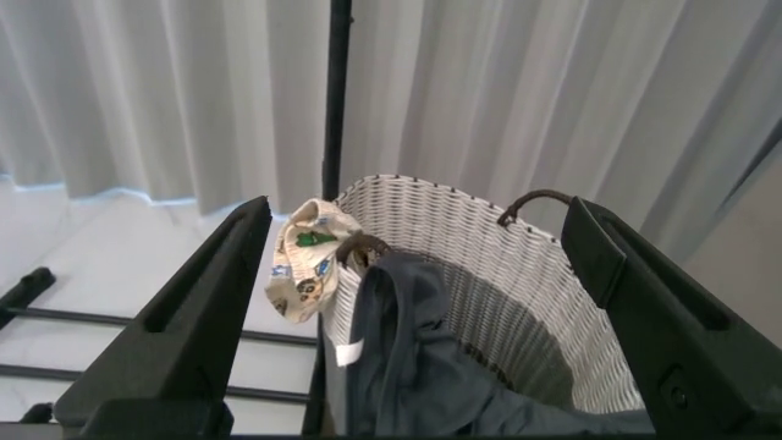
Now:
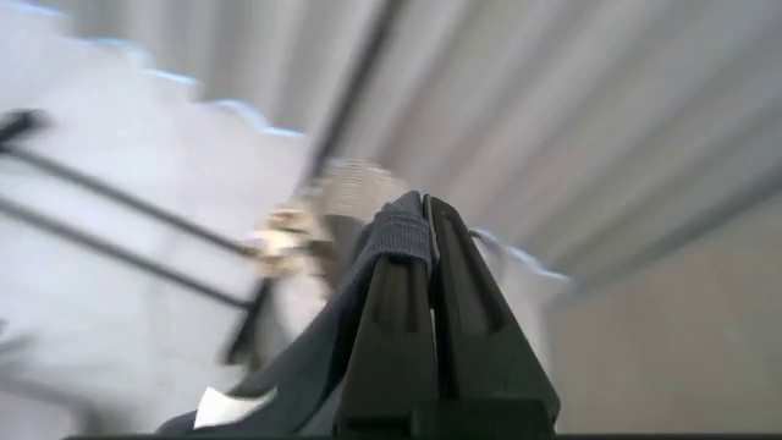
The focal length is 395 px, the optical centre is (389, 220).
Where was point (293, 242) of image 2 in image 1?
[328, 252]
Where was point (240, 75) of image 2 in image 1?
[237, 174]
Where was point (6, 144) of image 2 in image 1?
[13, 310]
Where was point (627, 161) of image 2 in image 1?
[659, 102]
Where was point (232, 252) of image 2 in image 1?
[275, 346]
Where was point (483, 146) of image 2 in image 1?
[500, 148]
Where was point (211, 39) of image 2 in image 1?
[200, 148]
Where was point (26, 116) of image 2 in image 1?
[34, 276]
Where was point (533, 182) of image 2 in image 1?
[569, 165]
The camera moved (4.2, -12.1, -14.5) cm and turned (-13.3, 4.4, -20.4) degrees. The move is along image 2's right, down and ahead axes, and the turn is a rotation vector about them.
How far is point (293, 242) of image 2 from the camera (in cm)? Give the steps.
In image 1: (328, 252)
Lens distortion: small
With the camera's turn undone = (328, 252) rotated by (13.3, -4.4, 20.4) degrees = (305, 132)
Parallax in y = 132 − 242 = -110 px
Pixels from centre = 132 − 220 = -88 px
Depth = (focal length × move down − pixels from centre × move ahead) / parallax = (395 × (-12.1) − (-88) × (-14.5)) / (-110) = (-4779.5 − 1276) / (-110) = -6055.5 / (-110) = 55.0 cm
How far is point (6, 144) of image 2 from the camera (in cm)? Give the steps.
In image 1: (13, 310)
Lens distortion: too large to triangulate
Estimated depth ≈ 92.3 cm
